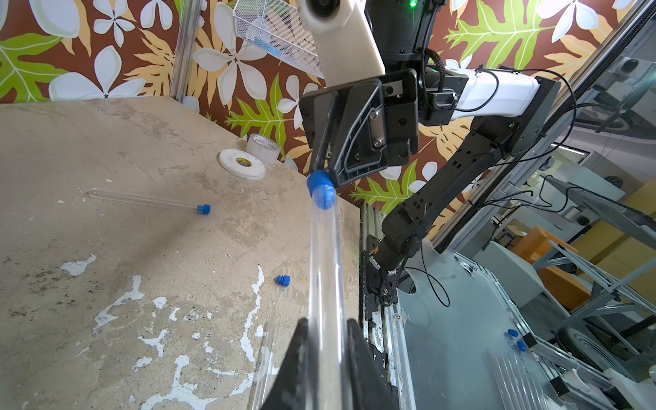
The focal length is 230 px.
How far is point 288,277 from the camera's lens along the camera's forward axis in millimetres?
387

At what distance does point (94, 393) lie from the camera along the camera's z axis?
0.201 meters

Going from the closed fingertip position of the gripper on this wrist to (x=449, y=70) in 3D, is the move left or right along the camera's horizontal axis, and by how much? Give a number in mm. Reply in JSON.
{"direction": "right", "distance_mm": 151}

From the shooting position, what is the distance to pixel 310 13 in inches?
5.88

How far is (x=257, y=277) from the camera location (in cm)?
37.5

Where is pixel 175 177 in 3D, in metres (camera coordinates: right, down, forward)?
(-0.301, -0.047, 0.457)

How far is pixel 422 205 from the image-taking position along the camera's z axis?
0.472 meters

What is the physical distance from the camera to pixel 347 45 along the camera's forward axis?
0.564 feet

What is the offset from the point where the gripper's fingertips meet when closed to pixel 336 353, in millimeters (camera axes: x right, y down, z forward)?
(3, -5, -22)

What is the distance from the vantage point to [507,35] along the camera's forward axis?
587 mm

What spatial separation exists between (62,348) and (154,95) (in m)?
0.723

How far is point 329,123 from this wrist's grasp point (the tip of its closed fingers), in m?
0.128

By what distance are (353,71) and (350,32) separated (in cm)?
3.1

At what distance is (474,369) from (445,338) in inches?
2.59

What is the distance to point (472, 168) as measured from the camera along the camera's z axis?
0.436m

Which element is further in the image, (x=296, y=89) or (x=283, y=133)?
(x=283, y=133)

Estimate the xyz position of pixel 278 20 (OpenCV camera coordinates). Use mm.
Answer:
(-135, -481, 651)

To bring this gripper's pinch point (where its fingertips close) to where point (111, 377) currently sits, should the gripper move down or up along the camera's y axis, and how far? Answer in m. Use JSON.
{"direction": "down", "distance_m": 0.102}

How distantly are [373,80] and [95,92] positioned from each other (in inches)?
28.15

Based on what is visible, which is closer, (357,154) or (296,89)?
(357,154)

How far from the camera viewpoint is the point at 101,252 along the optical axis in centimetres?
28.9

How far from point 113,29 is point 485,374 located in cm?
106.1

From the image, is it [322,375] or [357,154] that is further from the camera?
[357,154]

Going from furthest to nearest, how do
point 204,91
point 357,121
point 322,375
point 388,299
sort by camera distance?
point 204,91 > point 388,299 > point 357,121 > point 322,375

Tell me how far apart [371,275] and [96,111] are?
2.236 feet

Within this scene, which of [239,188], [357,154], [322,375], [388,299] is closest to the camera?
[322,375]

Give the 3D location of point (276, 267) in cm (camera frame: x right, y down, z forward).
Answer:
(-9.0, 10.8, 41.2)
